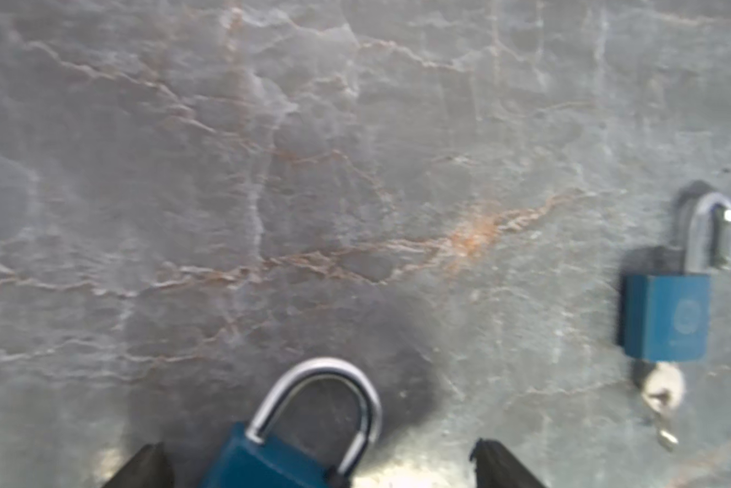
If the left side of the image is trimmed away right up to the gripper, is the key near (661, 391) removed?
no
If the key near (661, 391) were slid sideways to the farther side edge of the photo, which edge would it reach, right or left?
left
